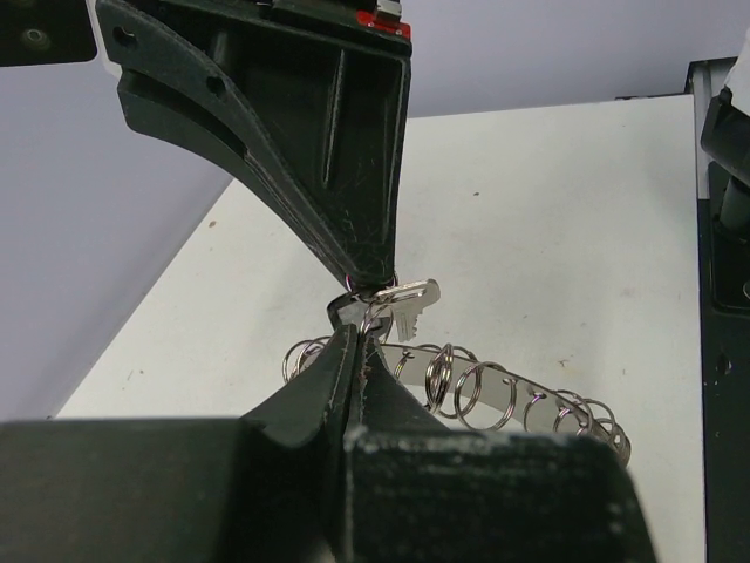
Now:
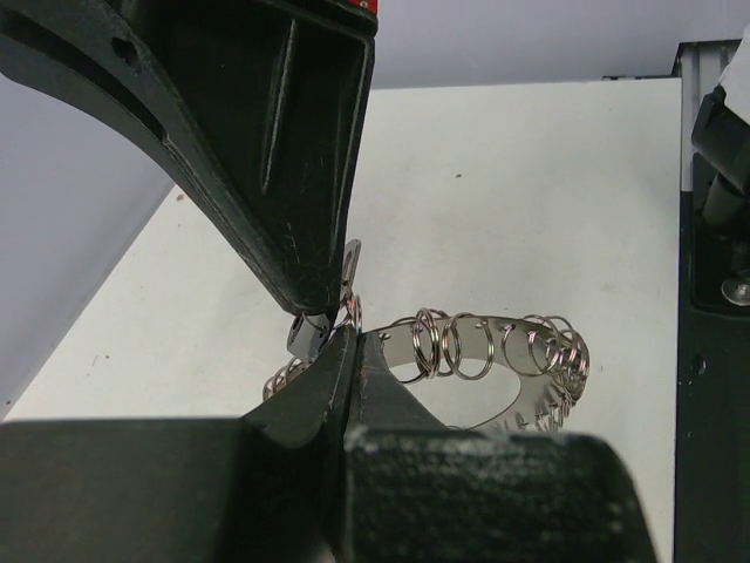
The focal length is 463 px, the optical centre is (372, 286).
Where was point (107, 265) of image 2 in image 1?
[143, 288]
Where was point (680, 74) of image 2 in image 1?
[692, 91]
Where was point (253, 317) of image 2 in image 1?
[280, 331]
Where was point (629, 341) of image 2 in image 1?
[651, 344]
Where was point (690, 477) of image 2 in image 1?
[721, 478]
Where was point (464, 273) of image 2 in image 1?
[484, 284]
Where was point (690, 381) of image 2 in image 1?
[716, 382]
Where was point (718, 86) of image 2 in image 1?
[725, 88]
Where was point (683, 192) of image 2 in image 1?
[700, 200]
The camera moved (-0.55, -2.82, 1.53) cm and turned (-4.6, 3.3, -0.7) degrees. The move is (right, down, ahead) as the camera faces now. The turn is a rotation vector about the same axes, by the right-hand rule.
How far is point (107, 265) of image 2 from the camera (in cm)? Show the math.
In image 1: (143, 288)
Lens distortion: small
Corrected for the turn = (143, 288) rotated by (4.6, -3.3, 0.7) degrees = (108, 247)
Shift in y = 247 - 265 = -18 px
Pixels from centre = 247 - 286 = -39 px
Depth = (focal length · move down - pixels from centre · move ahead) / shift = (463 · (-2.82) - (-39) · 1.53) / (-18) = (-1305.66 - (-59.67)) / (-18) = -1245.99 / (-18) = 69.2 cm
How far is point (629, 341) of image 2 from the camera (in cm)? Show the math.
In image 1: (651, 344)
Lens distortion: small
Corrected for the turn = (651, 344) rotated by (4.6, -3.3, 0.7) degrees = (614, 308)
Shift in y = 308 - 341 = -33 px
Pixels from centre = 308 - 286 = 22 px
Depth = (focal length · move down - pixels from centre · move ahead) / shift = (463 · (-2.82) - 22 · 1.53) / (-33) = (-1305.66 - 33.66) / (-33) = -1339.32 / (-33) = 40.6 cm
